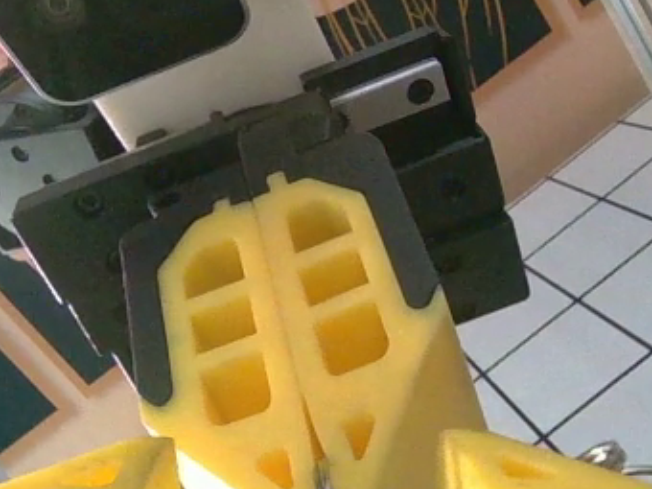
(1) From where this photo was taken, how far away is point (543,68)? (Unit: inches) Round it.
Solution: ~34 in
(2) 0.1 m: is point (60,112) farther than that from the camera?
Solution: Yep
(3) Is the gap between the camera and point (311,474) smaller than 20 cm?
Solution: Yep
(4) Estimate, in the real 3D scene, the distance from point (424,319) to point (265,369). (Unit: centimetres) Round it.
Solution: ~3 cm
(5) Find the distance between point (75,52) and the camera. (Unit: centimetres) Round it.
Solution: ~14 cm
